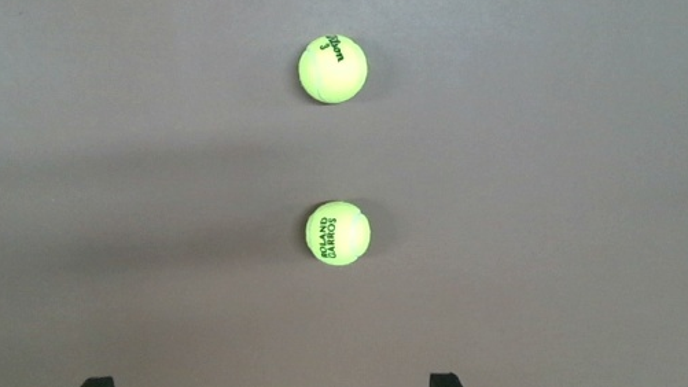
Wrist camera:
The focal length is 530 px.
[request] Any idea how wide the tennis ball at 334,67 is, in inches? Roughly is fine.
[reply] 3 inches
